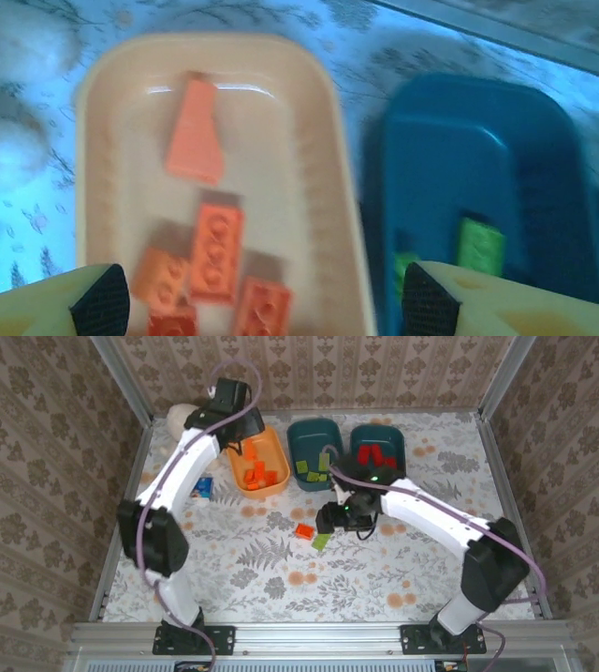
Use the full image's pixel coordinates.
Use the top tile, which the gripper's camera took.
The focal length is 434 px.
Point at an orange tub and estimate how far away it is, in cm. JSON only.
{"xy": [325, 147], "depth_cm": 29.4}
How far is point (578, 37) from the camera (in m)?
0.45
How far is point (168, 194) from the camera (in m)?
0.31
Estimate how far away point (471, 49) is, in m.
0.41
